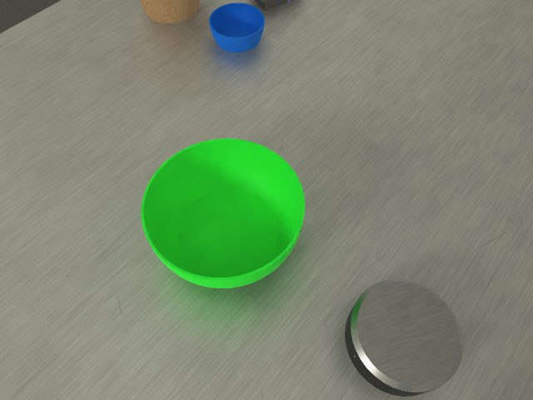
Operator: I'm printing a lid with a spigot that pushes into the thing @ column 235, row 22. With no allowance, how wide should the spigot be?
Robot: 7 centimeters.
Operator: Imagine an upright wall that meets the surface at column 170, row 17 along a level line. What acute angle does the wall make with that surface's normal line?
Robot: 81 deg.
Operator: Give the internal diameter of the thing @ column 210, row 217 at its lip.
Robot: 13 centimeters.
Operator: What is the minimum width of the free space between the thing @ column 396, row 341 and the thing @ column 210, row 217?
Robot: 6 centimeters.
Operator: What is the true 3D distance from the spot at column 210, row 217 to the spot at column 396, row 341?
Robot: 19 centimeters.
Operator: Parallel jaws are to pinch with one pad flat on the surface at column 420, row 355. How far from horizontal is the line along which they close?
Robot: 90 deg.
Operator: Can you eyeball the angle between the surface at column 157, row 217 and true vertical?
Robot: 19 deg.
